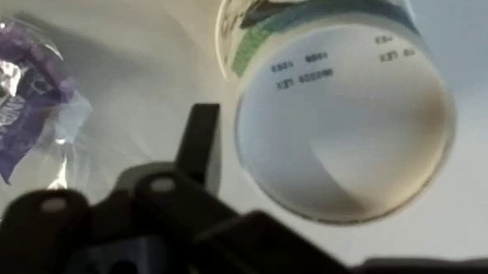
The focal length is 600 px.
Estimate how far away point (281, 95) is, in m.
0.17
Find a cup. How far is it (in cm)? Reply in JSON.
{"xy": [342, 93], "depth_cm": 17.0}
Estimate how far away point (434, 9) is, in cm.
27.5
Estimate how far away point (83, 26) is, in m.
0.28
